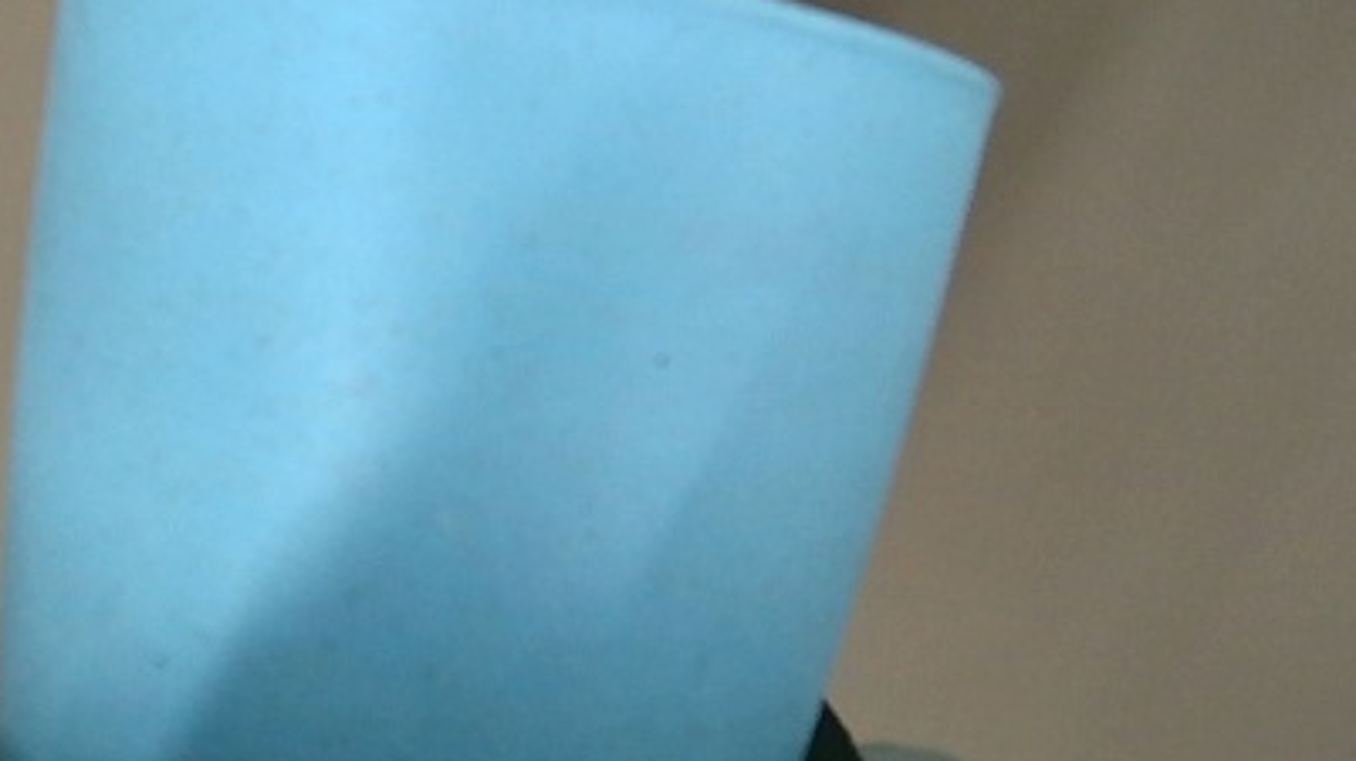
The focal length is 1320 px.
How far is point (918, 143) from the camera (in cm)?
8.8
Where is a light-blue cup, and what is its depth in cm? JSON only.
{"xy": [485, 292], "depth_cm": 7.9}
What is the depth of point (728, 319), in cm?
8.3
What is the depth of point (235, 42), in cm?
7.9
